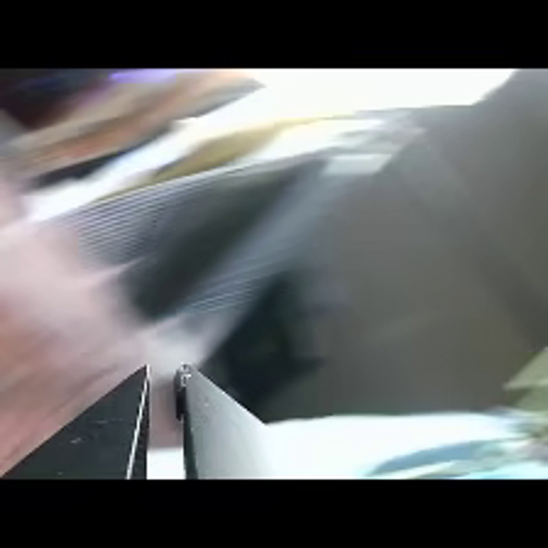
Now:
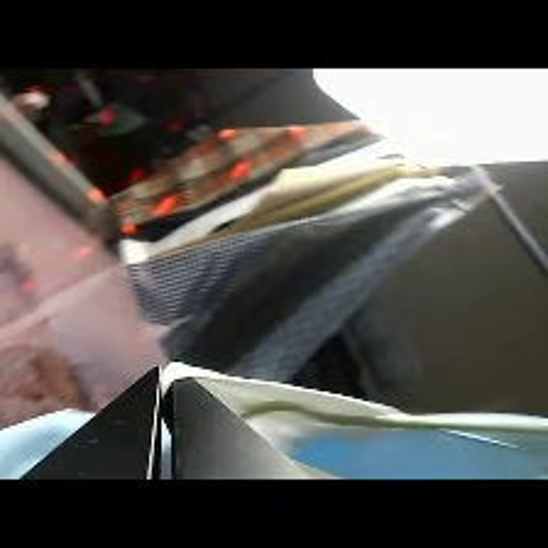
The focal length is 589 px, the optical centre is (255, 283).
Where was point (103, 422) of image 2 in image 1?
on the gripper
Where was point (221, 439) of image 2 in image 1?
on the gripper
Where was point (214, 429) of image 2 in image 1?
on the gripper
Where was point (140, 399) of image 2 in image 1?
on the gripper
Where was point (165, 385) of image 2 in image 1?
on the gripper
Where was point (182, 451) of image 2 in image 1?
on the gripper
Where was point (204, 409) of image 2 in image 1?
on the gripper
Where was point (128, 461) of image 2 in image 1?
on the gripper
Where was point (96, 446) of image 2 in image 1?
on the gripper
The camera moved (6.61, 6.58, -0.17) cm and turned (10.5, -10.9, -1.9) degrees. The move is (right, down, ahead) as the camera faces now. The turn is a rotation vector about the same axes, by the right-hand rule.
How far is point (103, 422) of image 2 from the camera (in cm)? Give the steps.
In image 1: it moves with the camera, so can't triangulate
Estimated depth: about 12.1 cm
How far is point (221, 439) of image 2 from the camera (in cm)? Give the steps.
In image 1: it moves with the camera, so can't triangulate
Estimated depth: about 11.4 cm
